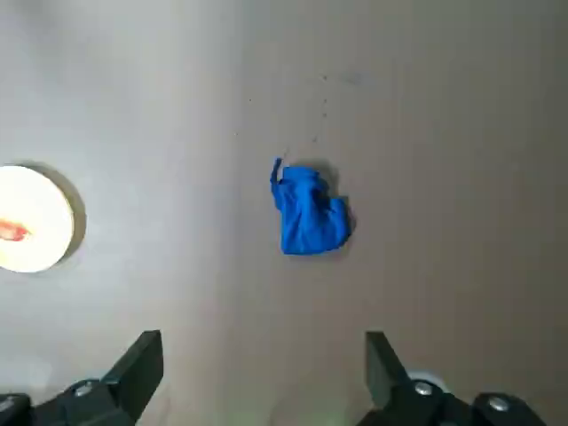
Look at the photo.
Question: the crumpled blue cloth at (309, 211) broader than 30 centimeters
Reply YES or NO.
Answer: NO

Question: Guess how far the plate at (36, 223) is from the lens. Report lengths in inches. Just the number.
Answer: 23.3

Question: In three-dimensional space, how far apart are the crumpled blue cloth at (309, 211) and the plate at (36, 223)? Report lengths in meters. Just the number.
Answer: 0.474

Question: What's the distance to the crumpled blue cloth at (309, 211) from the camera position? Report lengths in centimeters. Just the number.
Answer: 53.5

